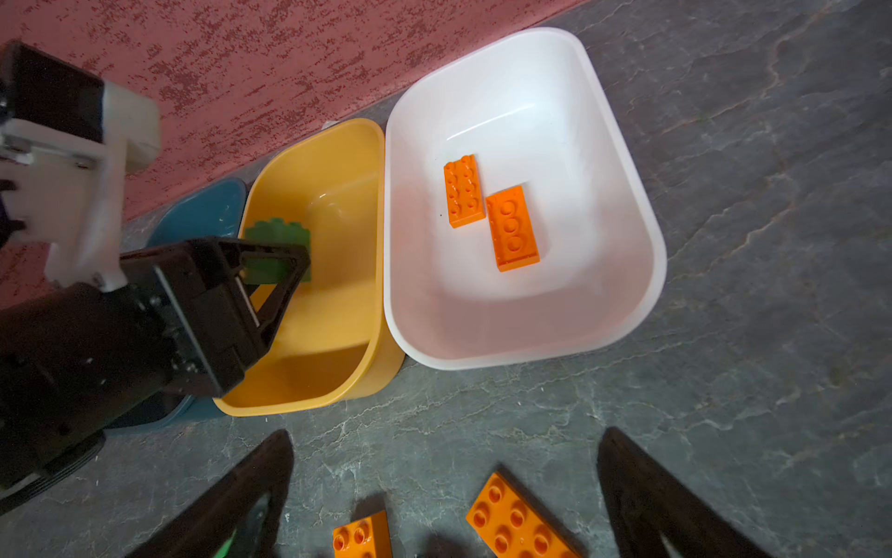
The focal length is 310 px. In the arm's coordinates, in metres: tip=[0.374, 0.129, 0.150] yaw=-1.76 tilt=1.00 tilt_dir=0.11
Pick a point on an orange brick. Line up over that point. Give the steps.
Orange brick: pixel (506, 204)
Going straight down, the gripper lands at: (525, 442)
Offset right in the image ≈ 0.010 m, after correcting for the viewing angle (in raw pixels, the point is left of the landing spot)
Offset up in the image ≈ 0.164 m
Image right, in the arm's axes = (cos(yaw), sin(yaw)) = (cos(-1.76), sin(-1.76)) = (-0.188, -0.982)
Image up, in the arm's axes = (-sin(yaw), cos(yaw)) = (0.982, -0.188)
Move = offset right * image right + offset up * image up = 0.010 * (-0.188, -0.982) + 0.164 * (0.982, -0.188) = (0.159, -0.041) m
Goal = tip + move = (0.374, 0.129) + (0.159, -0.041) = (0.533, 0.088) m
Length of the move = sqrt(0.159^2 + (-0.041)^2) = 0.164 m
Lined up already (within 0.02 m)? 0.164 >= 0.02, so no
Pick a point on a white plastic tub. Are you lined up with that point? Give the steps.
White plastic tub: pixel (515, 107)
Going straight down, the gripper lands at: (525, 442)
Offset right in the image ≈ 0.029 m, after correcting for the viewing angle (in raw pixels, the point is left of the landing spot)
Offset up in the image ≈ 0.267 m
Image right, in the arm's axes = (cos(yaw), sin(yaw)) = (cos(-1.76), sin(-1.76)) = (-0.188, -0.982)
Image up, in the arm's axes = (-sin(yaw), cos(yaw)) = (0.982, -0.188)
Move = offset right * image right + offset up * image up = 0.029 * (-0.188, -0.982) + 0.267 * (0.982, -0.188) = (0.257, -0.079) m
Goal = tip + move = (0.374, 0.129) + (0.257, -0.079) = (0.631, 0.050) m
Length of the move = sqrt(0.257^2 + (-0.079)^2) = 0.269 m
Lined up (within 0.02 m)? 0.269 >= 0.02, so no
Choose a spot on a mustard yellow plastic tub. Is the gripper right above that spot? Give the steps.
Mustard yellow plastic tub: pixel (336, 355)
Going straight down, the gripper lands at: (525, 442)
Offset right in the image ≈ -0.159 m
Offset up in the image ≈ 0.066 m
Image right, in the arm's axes = (cos(yaw), sin(yaw)) = (cos(-1.76), sin(-1.76)) = (-0.188, -0.982)
Image up, in the arm's axes = (-sin(yaw), cos(yaw)) = (0.982, -0.188)
Move = offset right * image right + offset up * image up = -0.159 * (-0.188, -0.982) + 0.066 * (0.982, -0.188) = (0.095, 0.144) m
Goal = tip + move = (0.374, 0.129) + (0.095, 0.144) = (0.469, 0.273) m
Length of the move = sqrt(0.095^2 + 0.144^2) = 0.173 m
Lined up (within 0.02 m)? 0.173 >= 0.02, so no
